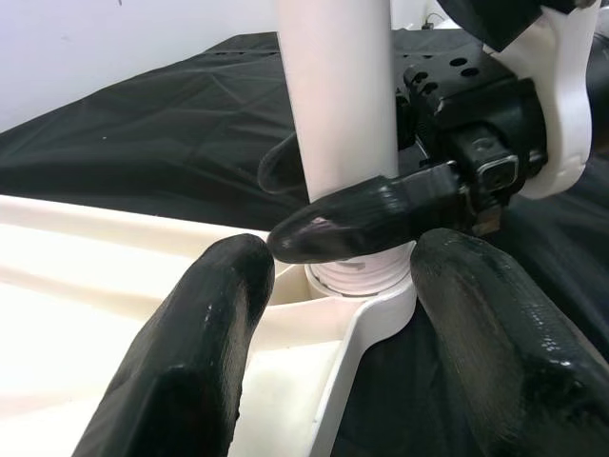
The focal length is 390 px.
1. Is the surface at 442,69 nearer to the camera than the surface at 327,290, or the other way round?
The surface at 442,69, I think.
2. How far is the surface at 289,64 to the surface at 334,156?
Somewhere around 34 mm.
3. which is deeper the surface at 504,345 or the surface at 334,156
The surface at 334,156 is more distant.
